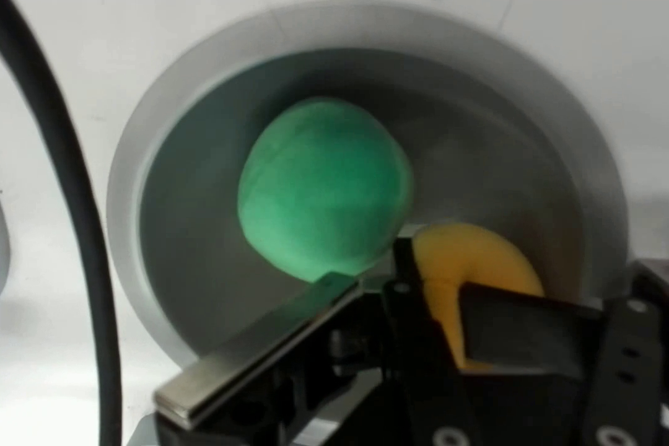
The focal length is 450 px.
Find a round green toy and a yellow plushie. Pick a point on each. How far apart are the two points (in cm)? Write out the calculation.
Round green toy: at (326, 180), depth: about 12.1 cm
Yellow plushie: at (464, 254), depth: about 13.0 cm
Offset in the image plane: about 4.4 cm
Depth offset = 13.0 - 12.1 = 0.9 cm
Distance = sqrt(offset in the image plane^2 + depth offset^2) = sqrt(4.4^2 + 0.9^2) = 4.5 cm
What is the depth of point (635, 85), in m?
0.113
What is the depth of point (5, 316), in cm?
18.3
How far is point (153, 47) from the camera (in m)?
0.127
